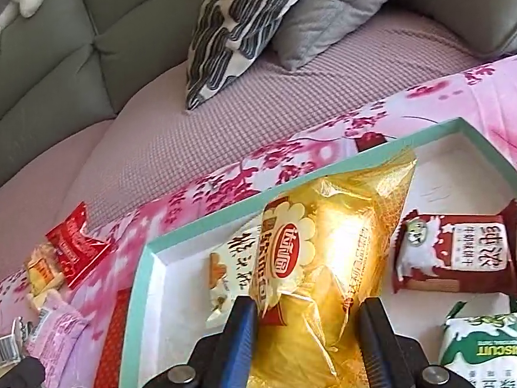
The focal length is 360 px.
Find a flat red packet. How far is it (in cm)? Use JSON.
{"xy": [112, 341], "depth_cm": 26.4}
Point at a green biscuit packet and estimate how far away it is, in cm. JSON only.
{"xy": [483, 350], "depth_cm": 14.5}
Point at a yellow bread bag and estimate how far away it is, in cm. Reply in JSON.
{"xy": [333, 285], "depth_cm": 11.4}
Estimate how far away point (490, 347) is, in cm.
14.5
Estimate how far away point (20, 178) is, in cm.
84.0
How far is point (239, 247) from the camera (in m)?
0.27
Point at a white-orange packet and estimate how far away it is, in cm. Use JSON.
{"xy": [230, 267], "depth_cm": 25.5}
